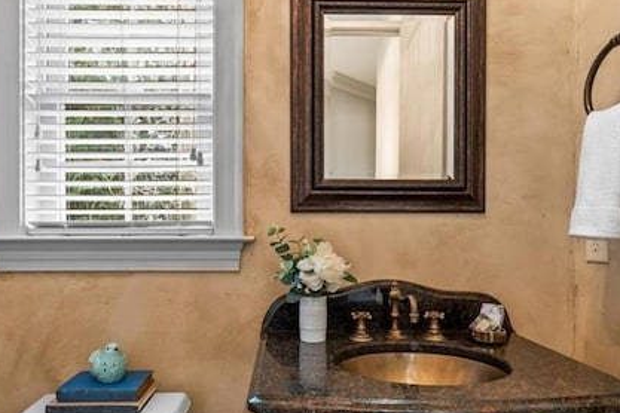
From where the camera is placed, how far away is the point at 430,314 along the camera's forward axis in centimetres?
138

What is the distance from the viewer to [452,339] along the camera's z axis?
4.39 ft

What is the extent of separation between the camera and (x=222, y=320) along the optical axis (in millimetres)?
1430

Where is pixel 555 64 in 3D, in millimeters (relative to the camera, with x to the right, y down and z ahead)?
(758, -437, 1521)

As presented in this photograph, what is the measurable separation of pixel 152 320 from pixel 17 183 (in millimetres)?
583

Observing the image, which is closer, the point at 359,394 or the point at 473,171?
the point at 359,394

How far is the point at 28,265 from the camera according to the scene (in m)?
1.39

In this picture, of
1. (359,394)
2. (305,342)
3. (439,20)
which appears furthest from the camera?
(439,20)

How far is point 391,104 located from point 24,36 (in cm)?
114

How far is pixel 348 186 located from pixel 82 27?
3.15ft

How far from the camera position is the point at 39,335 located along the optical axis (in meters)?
1.39

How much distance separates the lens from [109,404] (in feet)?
3.94

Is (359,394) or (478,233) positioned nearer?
(359,394)

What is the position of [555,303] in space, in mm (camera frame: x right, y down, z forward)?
(763, 306, 1494)

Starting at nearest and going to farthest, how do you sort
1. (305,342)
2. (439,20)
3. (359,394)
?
(359,394) < (305,342) < (439,20)

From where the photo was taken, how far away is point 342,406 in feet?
2.77

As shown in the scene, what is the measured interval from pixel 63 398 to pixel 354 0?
55.5 inches

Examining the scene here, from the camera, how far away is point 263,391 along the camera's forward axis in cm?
89

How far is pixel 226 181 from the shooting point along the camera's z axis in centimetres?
143

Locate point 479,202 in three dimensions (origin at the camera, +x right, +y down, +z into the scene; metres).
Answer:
(0.52, -0.01, 1.48)

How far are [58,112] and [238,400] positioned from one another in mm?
1057

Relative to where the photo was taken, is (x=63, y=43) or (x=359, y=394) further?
(x=63, y=43)

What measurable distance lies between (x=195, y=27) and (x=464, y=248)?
108 cm
